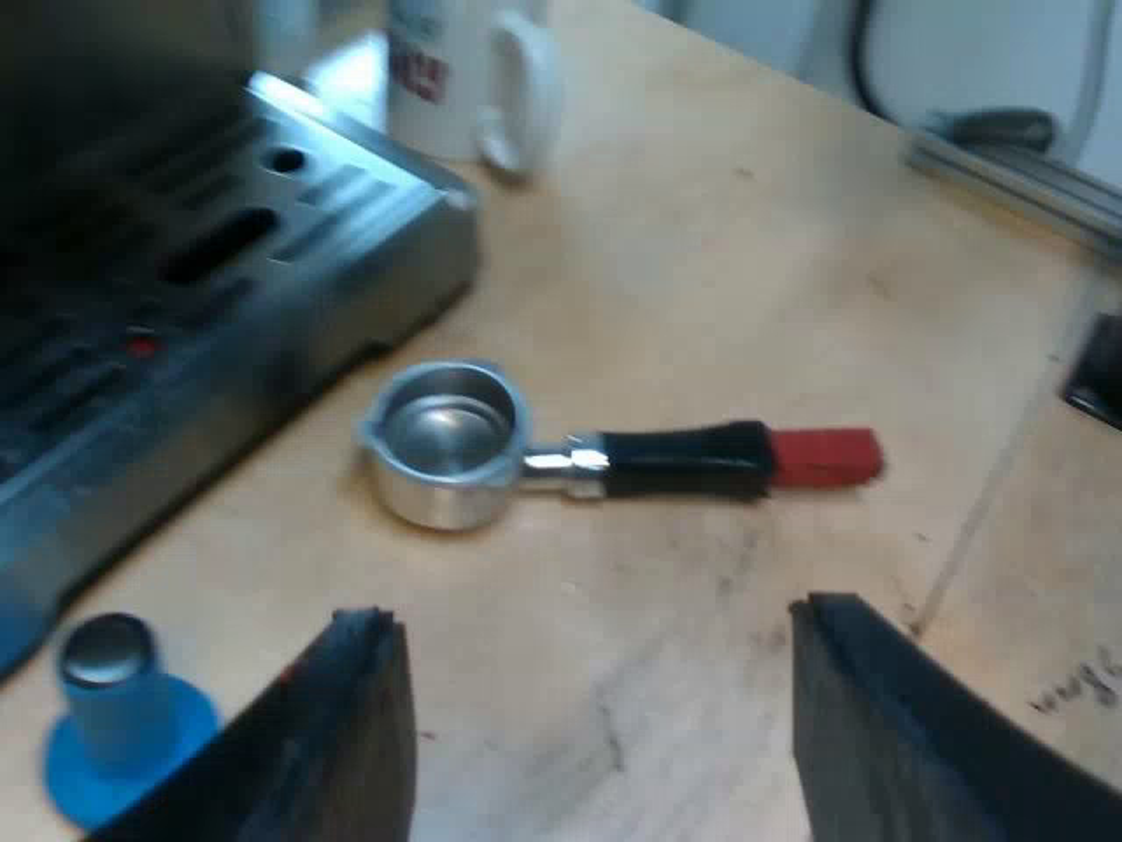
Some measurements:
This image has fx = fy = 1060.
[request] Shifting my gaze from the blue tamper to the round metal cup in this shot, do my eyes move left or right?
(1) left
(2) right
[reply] 2
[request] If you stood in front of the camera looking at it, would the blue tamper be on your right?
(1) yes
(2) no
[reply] 1
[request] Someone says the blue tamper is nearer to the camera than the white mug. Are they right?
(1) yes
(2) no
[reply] 1
